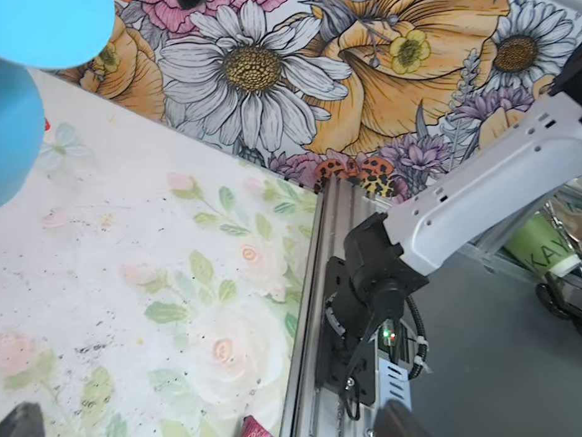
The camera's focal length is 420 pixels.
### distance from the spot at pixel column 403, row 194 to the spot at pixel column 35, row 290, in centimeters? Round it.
That's roughly 65 centimeters.

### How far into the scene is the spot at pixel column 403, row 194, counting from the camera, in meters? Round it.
About 0.85 meters.

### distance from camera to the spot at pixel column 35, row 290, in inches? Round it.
Somewhere near 17 inches.

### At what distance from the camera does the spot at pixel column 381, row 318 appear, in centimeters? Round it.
Looks like 51 centimeters.

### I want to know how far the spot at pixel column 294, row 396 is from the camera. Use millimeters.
Looks like 488 millimeters.

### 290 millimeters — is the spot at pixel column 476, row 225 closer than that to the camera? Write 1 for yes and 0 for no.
0

